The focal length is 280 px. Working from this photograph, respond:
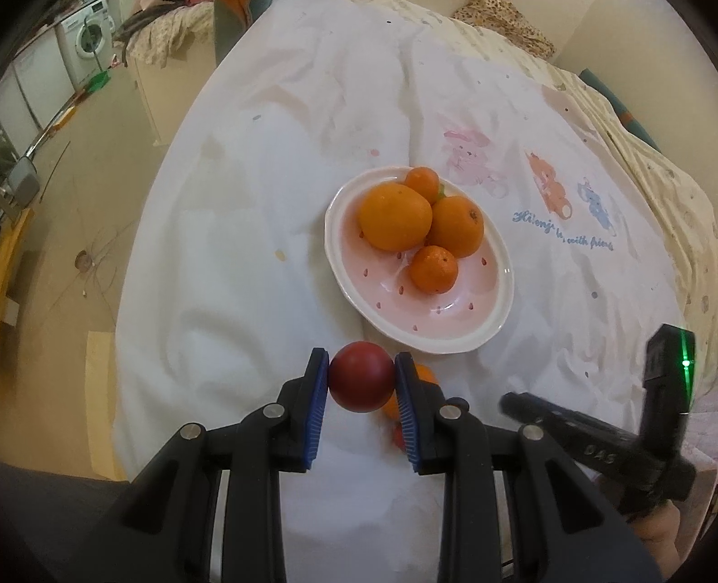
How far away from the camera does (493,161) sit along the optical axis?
35.4 cm

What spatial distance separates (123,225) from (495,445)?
1.067m

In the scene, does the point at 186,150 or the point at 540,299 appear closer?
the point at 186,150

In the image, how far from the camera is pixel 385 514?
0.160m

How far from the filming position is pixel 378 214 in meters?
0.226

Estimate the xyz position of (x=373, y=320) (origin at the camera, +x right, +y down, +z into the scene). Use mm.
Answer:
(10, 21, 205)

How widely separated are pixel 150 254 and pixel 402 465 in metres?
0.288

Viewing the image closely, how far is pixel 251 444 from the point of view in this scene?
0.062 metres

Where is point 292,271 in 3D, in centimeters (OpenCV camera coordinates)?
(-5.1, -1.5, 21.0)

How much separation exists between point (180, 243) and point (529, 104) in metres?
0.767

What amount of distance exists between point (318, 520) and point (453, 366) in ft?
0.556

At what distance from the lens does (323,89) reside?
0.304 m

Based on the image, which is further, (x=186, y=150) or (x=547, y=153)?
(x=547, y=153)

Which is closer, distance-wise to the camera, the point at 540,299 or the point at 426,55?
the point at 540,299

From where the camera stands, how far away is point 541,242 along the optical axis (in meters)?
0.307

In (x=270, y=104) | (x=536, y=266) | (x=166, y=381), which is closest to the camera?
(x=166, y=381)

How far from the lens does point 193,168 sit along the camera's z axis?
23.0cm

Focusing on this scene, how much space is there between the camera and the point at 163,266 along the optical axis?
0.203 m

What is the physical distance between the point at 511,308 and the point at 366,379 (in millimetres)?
226

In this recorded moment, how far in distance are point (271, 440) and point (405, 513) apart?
6.72 inches

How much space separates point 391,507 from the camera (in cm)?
16.5

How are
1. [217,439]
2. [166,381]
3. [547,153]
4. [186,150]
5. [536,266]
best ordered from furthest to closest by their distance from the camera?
[547,153] → [536,266] → [186,150] → [166,381] → [217,439]

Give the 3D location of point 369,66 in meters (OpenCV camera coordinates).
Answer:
(0.017, -0.379, 0.358)
